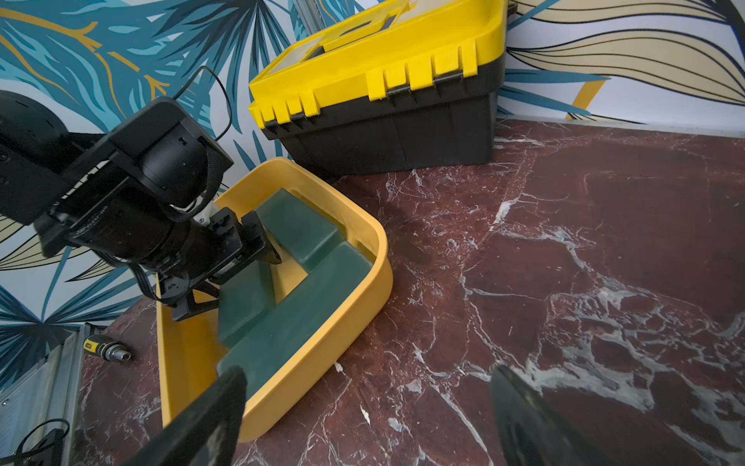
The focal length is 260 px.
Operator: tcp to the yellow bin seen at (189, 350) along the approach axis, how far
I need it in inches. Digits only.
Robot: 5.8
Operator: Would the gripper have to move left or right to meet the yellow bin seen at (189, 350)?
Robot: left
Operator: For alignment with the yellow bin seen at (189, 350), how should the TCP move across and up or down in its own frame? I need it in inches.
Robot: 8.0 left, 6.4 down
